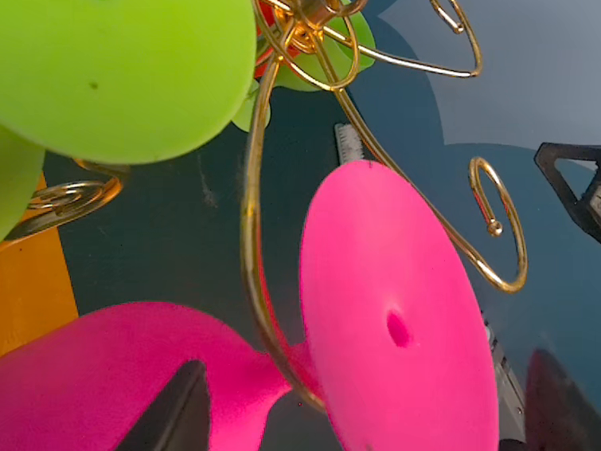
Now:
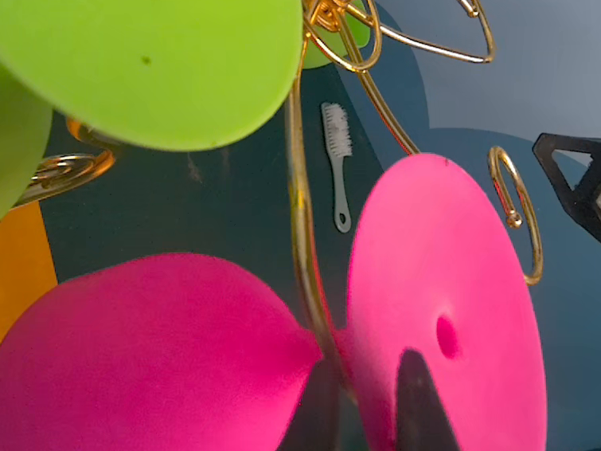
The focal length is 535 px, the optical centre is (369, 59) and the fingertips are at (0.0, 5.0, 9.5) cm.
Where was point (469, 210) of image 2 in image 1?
[406, 210]
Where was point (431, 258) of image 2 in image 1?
[374, 257]
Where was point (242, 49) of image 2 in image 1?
[188, 72]
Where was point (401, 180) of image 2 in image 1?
[337, 185]
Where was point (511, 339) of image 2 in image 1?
[456, 330]
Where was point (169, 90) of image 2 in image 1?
[115, 111]
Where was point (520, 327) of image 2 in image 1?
[464, 318]
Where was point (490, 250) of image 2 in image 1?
[431, 247]
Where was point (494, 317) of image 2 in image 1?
[440, 310]
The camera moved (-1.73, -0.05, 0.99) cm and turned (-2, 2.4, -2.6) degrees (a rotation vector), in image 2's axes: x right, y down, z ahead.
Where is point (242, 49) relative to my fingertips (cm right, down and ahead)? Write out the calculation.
Same point in image 1: (188, 72)
Lens distortion: small
With the camera's turn undone = (188, 72) rotated by (2, -2.4, 2.6) degrees = (163, 45)
Disparity in x = 163 - 242 = -79 px
Pixels from centre = 163 - 369 = -206 px
Depth = (focal length * move right - pixels from centre * move ahead) / disparity = (535 * (-1.73) - (-206) * 0.99) / (-79) = (-925.55 - (-203.94)) / (-79) = -721.61 / (-79) = 9.1 cm
Right of the camera = (x - centre x) * depth / focal length = (242 - 369) * 9.1 / 535 = -2.2 cm
Down from the camera = (y - centre y) * depth / focal length = (49 - 59) * 9.1 / 535 = -0.2 cm
Offset = (right, down, depth) - fingertips = (-2.2, -0.2, 9.1) - (0.0, 5.0, 9.5) = (-2.2, -5.2, -0.4) cm
If I closed now, would that point be between the fingertips? no
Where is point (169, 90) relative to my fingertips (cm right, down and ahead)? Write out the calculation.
Same point in image 1: (115, 111)
Lens distortion: small
With the camera's turn undone = (115, 111) rotated by (2, -2.4, 2.6) degrees = (86, 81)
Disparity in x = 86 - 169 = -83 px
Pixels from centre = 86 - 369 = -283 px
Depth = (focal length * move right - pixels from centre * move ahead) / disparity = (535 * (-1.73) - (-283) * 0.99) / (-83) = (-925.55 - (-280.17)) / (-83) = -645.38 / (-83) = 7.8 cm
Right of the camera = (x - centre x) * depth / focal length = (169 - 369) * 7.8 / 535 = -2.9 cm
Down from the camera = (y - centre y) * depth / focal length = (90 - 59) * 7.8 / 535 = 0.5 cm
Offset = (right, down, depth) - fingertips = (-2.9, 0.5, 7.8) - (0.0, 5.0, 9.5) = (-2.9, -4.5, -1.7) cm
If I closed now, would that point be between the fingertips? no
